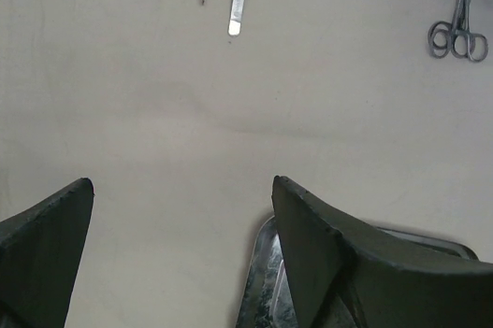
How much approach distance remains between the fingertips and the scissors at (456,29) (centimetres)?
22.8 cm.
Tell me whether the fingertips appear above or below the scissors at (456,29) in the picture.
Below.
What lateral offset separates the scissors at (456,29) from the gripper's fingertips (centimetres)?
26.4 cm right.
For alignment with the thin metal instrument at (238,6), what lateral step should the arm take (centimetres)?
4.1 cm right.
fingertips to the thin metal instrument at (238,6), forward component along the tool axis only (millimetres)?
220 mm.
